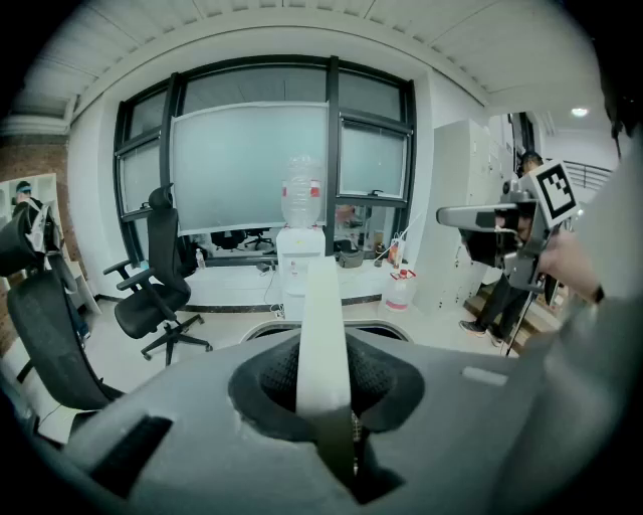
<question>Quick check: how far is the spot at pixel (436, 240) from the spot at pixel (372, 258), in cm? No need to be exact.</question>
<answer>Roughly 73 cm.</answer>
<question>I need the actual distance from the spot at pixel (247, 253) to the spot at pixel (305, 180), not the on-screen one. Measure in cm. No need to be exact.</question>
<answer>I get 120 cm.</answer>
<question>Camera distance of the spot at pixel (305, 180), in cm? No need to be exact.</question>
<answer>Its depth is about 81 cm.</answer>
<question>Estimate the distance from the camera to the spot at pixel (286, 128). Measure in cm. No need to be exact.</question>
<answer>It's 116 cm away.</answer>
